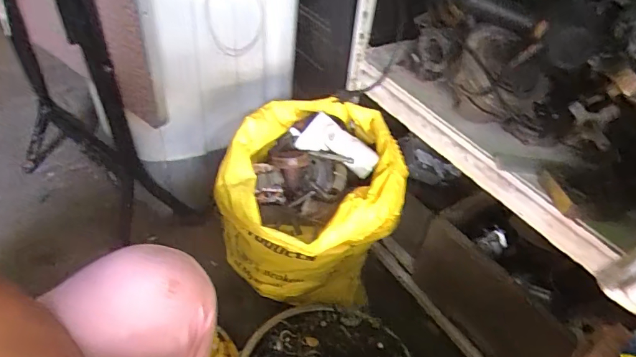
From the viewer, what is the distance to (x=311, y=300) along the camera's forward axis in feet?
2.850

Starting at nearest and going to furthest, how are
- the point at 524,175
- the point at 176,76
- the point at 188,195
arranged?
the point at 524,175
the point at 176,76
the point at 188,195

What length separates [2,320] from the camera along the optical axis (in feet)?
1.048

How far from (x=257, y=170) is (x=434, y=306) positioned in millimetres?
456

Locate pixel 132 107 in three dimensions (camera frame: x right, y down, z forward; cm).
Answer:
(-30.5, -11.6, 73.1)

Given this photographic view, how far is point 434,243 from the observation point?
0.763m

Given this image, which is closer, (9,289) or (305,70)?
(9,289)

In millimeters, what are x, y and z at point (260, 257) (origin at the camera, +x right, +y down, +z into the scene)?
(-103, 141, 792)

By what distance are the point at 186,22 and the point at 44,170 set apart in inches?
24.25

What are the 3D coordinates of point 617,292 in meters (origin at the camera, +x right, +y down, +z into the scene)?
(0.261, 0.099, 0.387)

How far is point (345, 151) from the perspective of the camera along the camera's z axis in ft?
2.448

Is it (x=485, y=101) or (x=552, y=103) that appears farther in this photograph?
(x=552, y=103)

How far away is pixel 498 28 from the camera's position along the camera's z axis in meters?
0.644

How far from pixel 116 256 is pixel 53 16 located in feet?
1.620

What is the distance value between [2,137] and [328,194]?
1.022 m

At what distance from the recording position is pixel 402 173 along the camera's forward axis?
29.03 inches

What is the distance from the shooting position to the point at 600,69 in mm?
651

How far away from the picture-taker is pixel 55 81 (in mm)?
1293

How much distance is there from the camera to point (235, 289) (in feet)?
3.019

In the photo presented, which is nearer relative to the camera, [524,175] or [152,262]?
[152,262]

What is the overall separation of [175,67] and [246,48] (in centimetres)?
13.1

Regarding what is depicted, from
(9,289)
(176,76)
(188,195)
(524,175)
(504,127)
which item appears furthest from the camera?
(188,195)

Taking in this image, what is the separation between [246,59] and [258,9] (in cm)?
9.0
